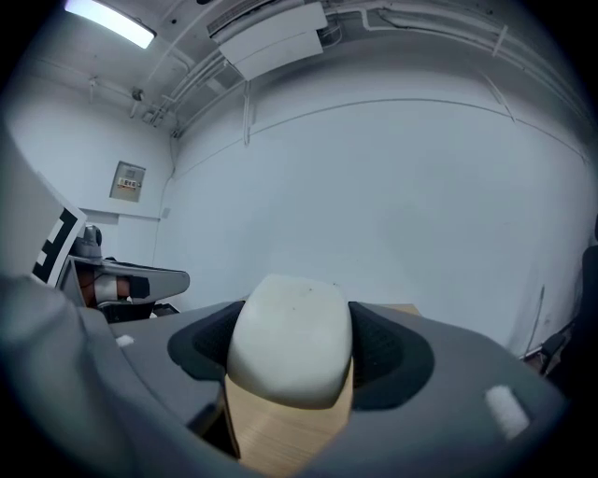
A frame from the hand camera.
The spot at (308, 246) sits 0.835 m from the camera.
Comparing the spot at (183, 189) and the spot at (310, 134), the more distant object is the spot at (183, 189).
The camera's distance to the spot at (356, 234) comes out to 0.739 m.
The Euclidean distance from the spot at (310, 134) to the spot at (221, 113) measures 1.373 m.
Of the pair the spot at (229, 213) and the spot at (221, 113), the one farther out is the spot at (221, 113).
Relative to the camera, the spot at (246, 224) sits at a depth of 1.018 m.
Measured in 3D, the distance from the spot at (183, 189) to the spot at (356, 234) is 2.009 m.
